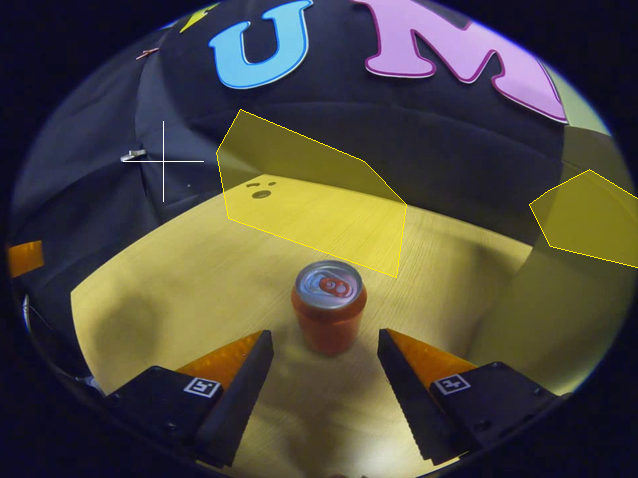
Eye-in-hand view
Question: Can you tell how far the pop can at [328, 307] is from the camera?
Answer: 138mm from the camera.

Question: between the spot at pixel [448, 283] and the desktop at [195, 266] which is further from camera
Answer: The desktop at [195, 266] is further.

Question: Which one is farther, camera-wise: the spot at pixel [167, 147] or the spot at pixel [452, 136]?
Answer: That would be the spot at pixel [167, 147].

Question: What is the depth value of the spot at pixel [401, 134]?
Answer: The spot at pixel [401, 134] sits about 332mm away.

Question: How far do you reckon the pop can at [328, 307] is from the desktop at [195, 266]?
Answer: About 306mm apart.

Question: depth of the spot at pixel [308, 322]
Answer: It's about 153mm away.

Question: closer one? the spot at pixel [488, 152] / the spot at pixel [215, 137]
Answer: Closer: the spot at pixel [488, 152]

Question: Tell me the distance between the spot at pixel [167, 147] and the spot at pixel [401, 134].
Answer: Around 774mm.

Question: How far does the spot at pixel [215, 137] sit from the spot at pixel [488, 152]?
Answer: The distance is about 746mm.

